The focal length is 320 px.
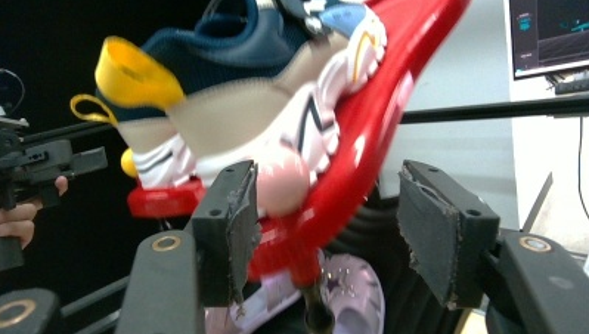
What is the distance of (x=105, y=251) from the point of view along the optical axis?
3.586ft

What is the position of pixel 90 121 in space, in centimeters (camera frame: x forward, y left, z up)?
(105.3, 66.5, 14.7)

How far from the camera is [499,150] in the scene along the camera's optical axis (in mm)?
1441

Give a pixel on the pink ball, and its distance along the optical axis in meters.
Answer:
(282, 185), 0.141 meters

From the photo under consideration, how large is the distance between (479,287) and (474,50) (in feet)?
5.218

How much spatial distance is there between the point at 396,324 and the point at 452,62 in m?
1.455

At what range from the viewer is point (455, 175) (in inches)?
63.78

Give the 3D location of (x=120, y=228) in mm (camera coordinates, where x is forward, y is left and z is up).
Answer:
(1123, 605, -213)

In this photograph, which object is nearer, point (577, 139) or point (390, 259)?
point (390, 259)

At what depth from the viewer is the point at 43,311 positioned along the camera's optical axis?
5.3 centimetres

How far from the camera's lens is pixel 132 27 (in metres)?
1.141

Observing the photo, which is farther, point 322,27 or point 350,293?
point 350,293

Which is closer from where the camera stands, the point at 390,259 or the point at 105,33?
the point at 390,259

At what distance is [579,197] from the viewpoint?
1.690m

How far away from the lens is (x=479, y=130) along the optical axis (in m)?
1.469

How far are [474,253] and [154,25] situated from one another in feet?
4.478

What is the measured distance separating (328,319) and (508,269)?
13.1cm

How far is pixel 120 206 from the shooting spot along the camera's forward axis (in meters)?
1.123
